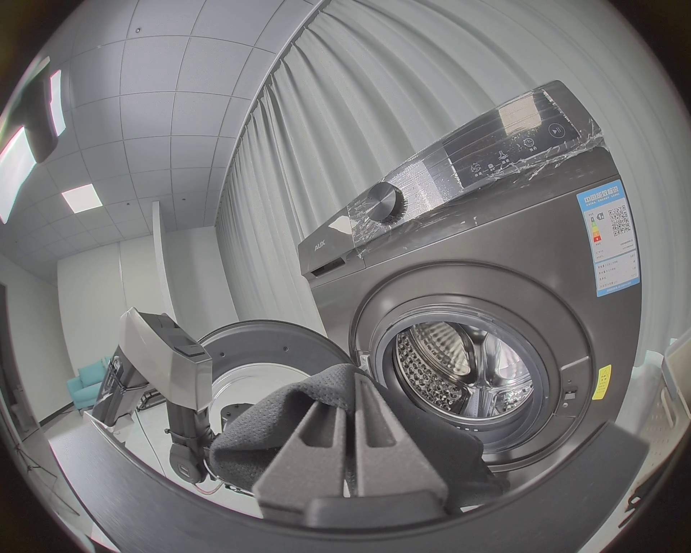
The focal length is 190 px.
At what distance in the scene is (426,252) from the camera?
0.795ft

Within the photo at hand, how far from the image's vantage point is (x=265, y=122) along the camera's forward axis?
4.736 feet

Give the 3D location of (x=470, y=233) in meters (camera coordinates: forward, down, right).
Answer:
(0.195, -0.050, 0.149)

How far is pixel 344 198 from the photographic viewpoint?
1002 mm

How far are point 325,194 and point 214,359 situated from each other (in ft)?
3.345

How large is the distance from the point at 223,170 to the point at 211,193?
2.083ft

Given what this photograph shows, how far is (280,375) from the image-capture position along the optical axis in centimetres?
34.1

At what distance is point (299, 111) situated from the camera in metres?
1.067

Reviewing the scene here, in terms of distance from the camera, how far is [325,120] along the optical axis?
0.956m

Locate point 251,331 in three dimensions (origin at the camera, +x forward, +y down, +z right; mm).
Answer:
(336, 108, -187)

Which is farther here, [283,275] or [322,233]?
[283,275]

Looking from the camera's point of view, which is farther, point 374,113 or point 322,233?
point 374,113

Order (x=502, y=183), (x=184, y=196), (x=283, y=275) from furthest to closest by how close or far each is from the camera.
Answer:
1. (x=184, y=196)
2. (x=283, y=275)
3. (x=502, y=183)

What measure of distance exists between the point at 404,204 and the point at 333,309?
0.284 m

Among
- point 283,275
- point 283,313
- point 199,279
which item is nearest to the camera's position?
point 283,275

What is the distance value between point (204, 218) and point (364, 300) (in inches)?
175.01

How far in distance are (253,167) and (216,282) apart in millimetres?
2782

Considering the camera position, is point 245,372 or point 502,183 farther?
point 245,372

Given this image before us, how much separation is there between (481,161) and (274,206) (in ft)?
5.345

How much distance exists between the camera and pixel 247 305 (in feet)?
9.163

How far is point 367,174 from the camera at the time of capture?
86.4 cm

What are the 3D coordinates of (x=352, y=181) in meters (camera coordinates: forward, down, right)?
(0.946, -0.512, 0.035)

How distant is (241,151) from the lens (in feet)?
6.439
